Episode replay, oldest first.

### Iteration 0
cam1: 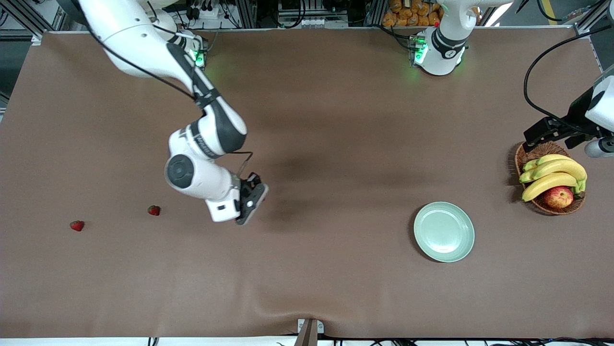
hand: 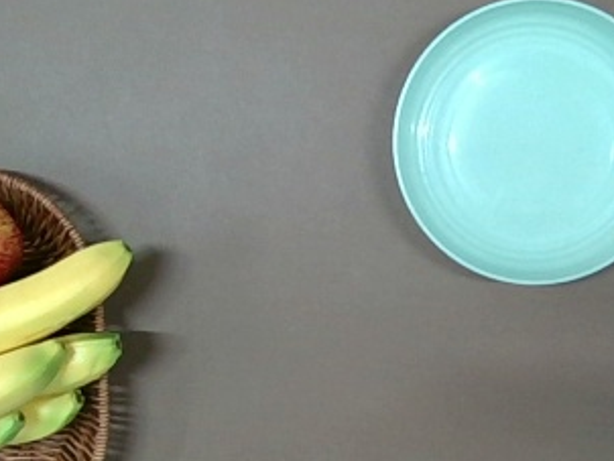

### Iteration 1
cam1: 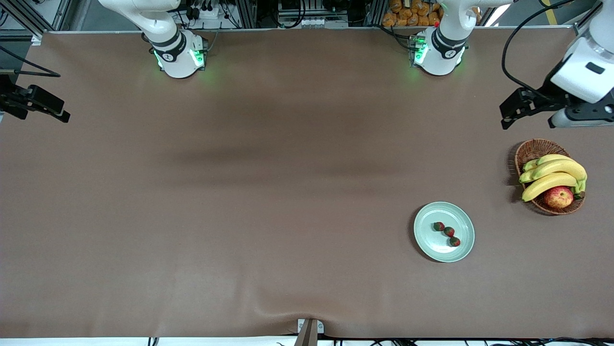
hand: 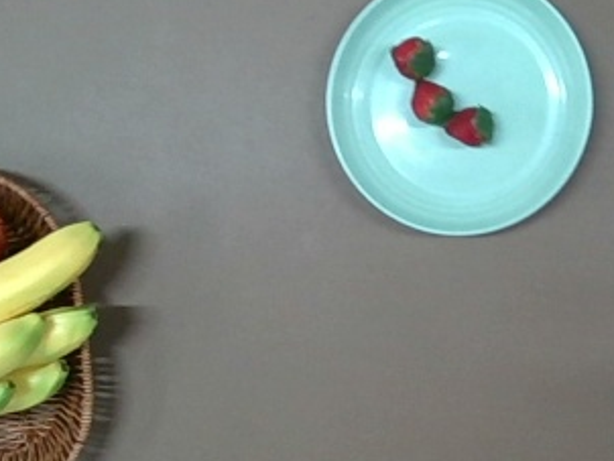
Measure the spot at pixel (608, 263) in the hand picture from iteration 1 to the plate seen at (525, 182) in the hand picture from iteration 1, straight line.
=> Straight line: 0.093 m.
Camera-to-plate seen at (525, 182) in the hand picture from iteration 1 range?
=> I'd say 0.587 m.
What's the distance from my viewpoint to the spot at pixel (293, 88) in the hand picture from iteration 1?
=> It's 0.633 m away.
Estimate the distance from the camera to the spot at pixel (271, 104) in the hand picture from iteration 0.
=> Roughly 0.583 m.
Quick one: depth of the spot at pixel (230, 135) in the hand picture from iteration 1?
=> 0.644 m, roughly.
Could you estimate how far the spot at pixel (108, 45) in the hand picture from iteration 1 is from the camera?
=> About 0.660 m from the camera.
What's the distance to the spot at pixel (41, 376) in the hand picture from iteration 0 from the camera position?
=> Estimated at 0.533 m.
